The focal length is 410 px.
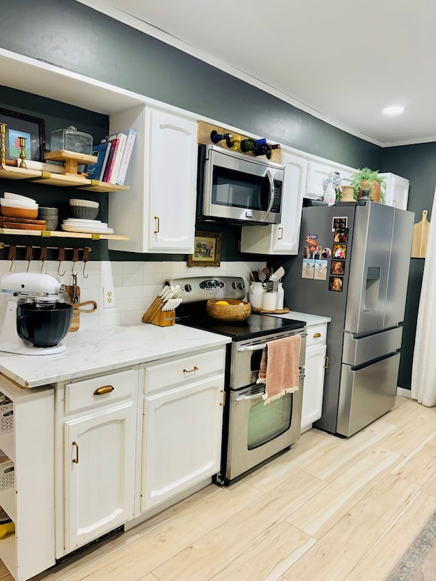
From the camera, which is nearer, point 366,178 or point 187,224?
point 187,224

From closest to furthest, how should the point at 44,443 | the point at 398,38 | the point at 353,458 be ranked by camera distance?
the point at 44,443 < the point at 398,38 < the point at 353,458

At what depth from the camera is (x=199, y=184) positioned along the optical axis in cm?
245

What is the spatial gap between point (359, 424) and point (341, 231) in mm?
1496

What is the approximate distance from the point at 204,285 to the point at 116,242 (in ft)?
2.49

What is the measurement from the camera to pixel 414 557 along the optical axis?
194 centimetres

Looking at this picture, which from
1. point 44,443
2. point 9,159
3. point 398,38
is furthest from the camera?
point 398,38

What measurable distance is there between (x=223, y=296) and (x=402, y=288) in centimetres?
160

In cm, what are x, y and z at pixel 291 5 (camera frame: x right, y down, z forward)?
(36, -140, 200)

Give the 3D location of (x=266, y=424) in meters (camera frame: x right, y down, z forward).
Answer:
(0.30, 0.85, 2.59)

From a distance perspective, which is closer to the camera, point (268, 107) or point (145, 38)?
point (145, 38)

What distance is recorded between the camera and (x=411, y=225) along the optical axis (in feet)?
11.3

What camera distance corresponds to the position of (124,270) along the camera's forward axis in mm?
2461

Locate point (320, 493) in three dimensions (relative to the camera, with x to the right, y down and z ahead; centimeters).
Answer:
(60, 120, 242)

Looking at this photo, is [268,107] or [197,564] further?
[268,107]

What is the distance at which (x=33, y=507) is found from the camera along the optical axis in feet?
5.15

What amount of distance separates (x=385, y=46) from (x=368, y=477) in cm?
262

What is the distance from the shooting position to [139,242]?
2.21 metres

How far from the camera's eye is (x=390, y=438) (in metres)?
3.17

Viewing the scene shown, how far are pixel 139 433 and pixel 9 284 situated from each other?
880 millimetres

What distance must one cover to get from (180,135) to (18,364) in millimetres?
1453

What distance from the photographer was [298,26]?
220 cm

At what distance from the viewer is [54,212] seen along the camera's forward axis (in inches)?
78.5
